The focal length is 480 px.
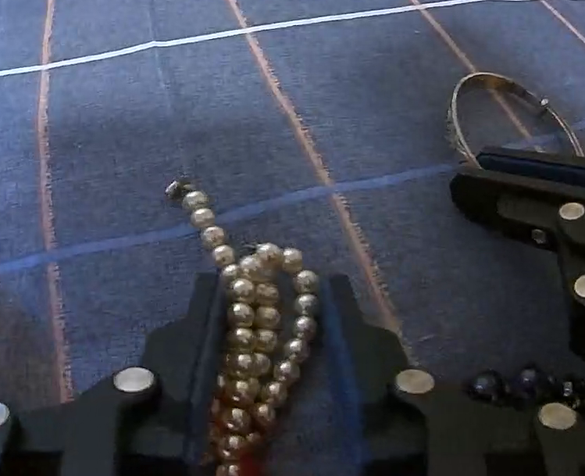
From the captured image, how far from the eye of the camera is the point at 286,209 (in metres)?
0.146

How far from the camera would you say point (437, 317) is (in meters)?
0.130

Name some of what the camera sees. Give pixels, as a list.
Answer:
- pearl necklace (262, 331)

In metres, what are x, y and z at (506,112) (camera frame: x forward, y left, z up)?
(0.178, -0.088, 0.049)

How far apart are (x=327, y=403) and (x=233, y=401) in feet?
0.077

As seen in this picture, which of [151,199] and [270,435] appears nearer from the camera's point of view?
[270,435]

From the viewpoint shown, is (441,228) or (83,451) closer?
(83,451)

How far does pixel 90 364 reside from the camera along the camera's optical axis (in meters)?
0.115

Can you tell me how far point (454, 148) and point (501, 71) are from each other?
60mm

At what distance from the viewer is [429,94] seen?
0.587 ft

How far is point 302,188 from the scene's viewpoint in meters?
0.150

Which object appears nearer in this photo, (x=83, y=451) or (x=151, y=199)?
(x=83, y=451)

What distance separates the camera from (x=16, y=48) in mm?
179

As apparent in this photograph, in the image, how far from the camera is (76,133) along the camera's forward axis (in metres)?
0.155

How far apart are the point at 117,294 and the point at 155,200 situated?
3.3cm

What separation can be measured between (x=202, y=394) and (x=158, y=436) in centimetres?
1.2

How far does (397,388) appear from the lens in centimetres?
7.6

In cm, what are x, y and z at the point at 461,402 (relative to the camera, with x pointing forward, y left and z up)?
(7.2, -2.7, -2.7)
